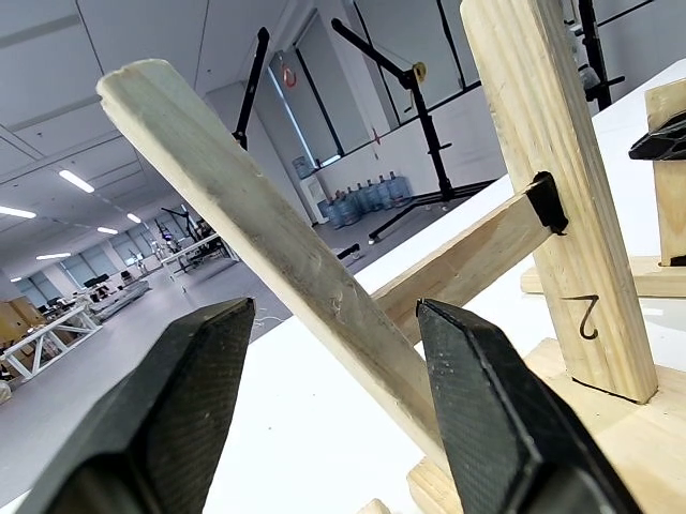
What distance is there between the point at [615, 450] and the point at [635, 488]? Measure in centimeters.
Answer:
1.9 centimeters
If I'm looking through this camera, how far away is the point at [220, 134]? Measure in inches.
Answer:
3.6 inches
